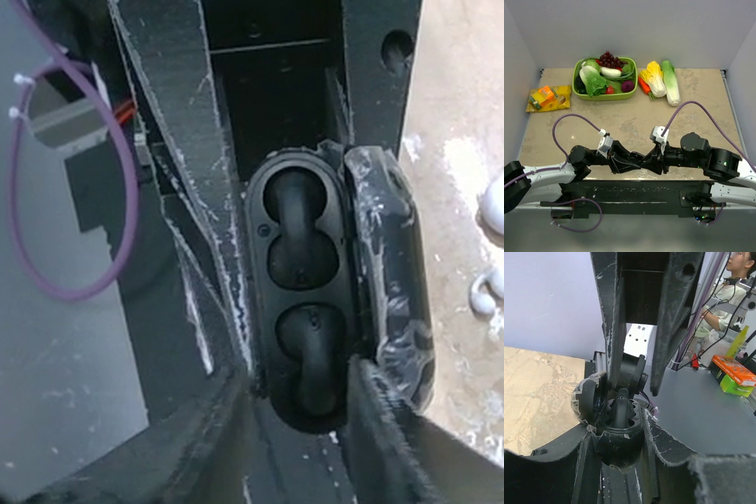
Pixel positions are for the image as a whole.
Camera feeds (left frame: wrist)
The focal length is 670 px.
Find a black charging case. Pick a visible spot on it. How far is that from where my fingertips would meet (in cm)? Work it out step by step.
Where the fingertips would meet: pixel (295, 372), depth ≈ 14.9 cm
Black charging case: pixel (306, 282), depth ≈ 15.3 cm
Forward = object depth − fingertip depth = 15.3 − 14.9 = 0.4 cm
Right of the fingertips ≈ 0.2 cm
Down from the fingertips ≈ -2.0 cm
Distance = √(forward² + right² + down²) = √(0.4² + 0.2² + (-2.0)²) = 2.0 cm
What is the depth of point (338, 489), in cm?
38.6
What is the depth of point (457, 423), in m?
0.384
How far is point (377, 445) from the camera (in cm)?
9.4
